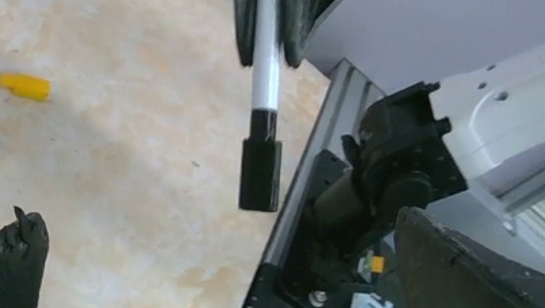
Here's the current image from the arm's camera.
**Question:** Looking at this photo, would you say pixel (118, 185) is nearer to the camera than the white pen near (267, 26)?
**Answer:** No.

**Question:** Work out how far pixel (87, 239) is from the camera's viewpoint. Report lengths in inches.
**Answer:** Around 14.7 in.

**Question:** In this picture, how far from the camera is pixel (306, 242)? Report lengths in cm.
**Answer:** Around 49.3 cm.

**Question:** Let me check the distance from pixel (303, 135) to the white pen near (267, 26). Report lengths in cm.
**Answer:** Around 41.8 cm.

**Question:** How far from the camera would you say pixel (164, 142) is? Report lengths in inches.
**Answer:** Around 18.6 in.

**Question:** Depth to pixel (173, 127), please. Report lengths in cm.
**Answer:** Around 49.0 cm.

